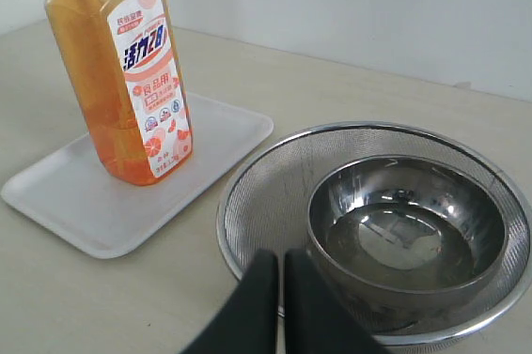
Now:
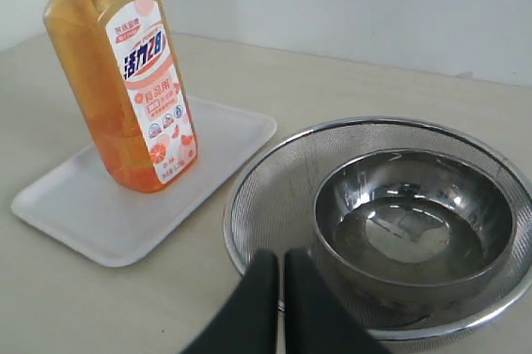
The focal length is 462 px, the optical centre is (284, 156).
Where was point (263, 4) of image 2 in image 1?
[266, 3]
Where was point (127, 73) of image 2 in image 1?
[126, 65]
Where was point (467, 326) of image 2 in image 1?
[456, 334]
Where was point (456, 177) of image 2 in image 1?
[450, 185]
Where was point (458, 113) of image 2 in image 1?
[454, 122]
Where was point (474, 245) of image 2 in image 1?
[465, 254]
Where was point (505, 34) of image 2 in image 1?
[505, 46]
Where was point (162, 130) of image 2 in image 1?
[158, 124]
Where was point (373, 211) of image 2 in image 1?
[366, 216]
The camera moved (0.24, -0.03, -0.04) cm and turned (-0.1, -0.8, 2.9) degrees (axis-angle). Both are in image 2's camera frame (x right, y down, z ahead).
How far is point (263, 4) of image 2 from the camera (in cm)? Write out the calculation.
Match in image 1: (266, 3)
Lens distortion: small
Corrected for the turn = (266, 3) rotated by (0.1, 0.8, -2.9) degrees = (265, 3)
Shift in x = 265 − 263 = 2 px, too small to triangulate
Depth ≈ 71.3 cm
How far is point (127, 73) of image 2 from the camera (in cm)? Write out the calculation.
Match in image 1: (126, 65)
Lens distortion: small
Corrected for the turn = (126, 65) rotated by (0.1, 0.8, -2.9) degrees = (129, 73)
Shift in x = 129 − 127 = 2 px, too small to triangulate
Depth ≈ 40.1 cm
